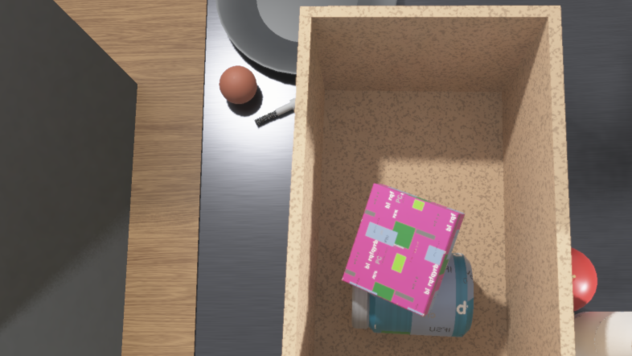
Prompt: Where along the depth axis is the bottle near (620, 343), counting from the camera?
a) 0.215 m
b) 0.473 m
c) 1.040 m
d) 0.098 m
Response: b) 0.473 m

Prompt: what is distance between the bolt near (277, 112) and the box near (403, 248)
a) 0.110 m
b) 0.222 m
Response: b) 0.222 m

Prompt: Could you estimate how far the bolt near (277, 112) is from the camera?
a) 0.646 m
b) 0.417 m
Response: a) 0.646 m

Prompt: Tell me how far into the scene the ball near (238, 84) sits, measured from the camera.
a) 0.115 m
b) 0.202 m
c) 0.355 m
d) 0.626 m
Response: d) 0.626 m

